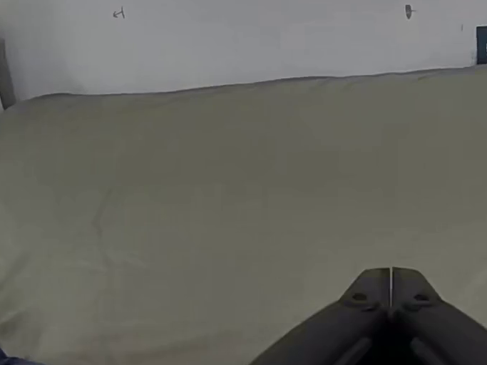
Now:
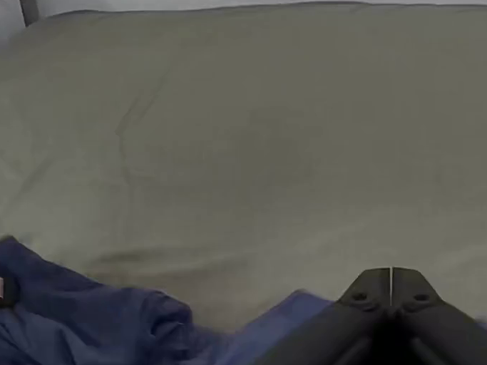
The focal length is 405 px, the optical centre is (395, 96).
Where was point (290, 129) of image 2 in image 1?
[256, 210]
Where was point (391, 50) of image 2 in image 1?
[352, 125]
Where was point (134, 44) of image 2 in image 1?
[108, 128]
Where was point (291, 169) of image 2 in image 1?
[257, 248]
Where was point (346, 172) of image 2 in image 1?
[309, 249]
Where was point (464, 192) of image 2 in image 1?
[419, 259]
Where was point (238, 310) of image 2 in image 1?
out of view
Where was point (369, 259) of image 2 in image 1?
hidden
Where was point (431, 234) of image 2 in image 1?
hidden
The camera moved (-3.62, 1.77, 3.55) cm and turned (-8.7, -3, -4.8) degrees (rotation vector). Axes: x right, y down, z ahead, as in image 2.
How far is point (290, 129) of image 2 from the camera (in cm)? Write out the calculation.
Same point in image 1: (256, 210)
Lens distortion: too large to triangulate
Estimated depth ≈ 53.4 cm
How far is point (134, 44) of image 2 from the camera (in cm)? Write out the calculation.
Same point in image 1: (108, 128)
Lens distortion: too large to triangulate
Estimated depth ≈ 83.9 cm
